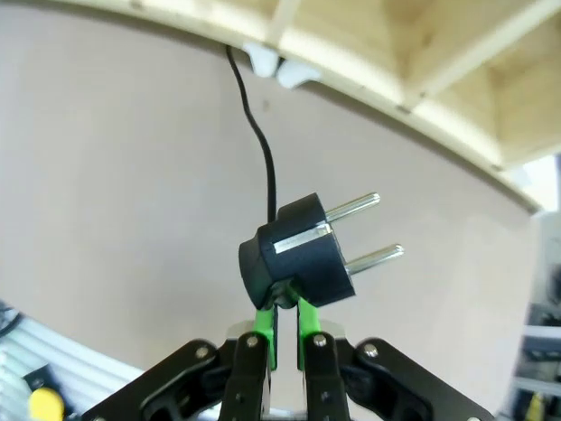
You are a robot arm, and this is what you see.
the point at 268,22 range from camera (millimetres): 355
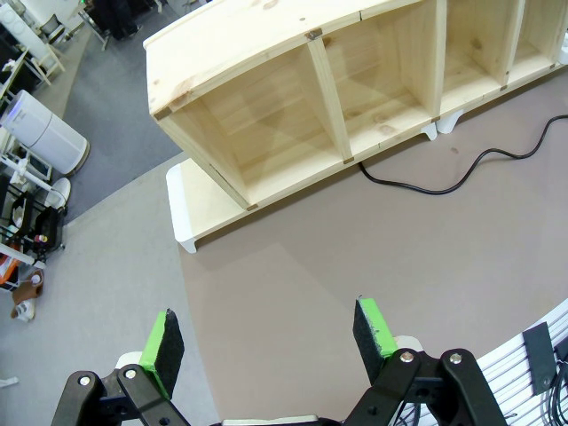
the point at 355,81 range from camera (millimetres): 606
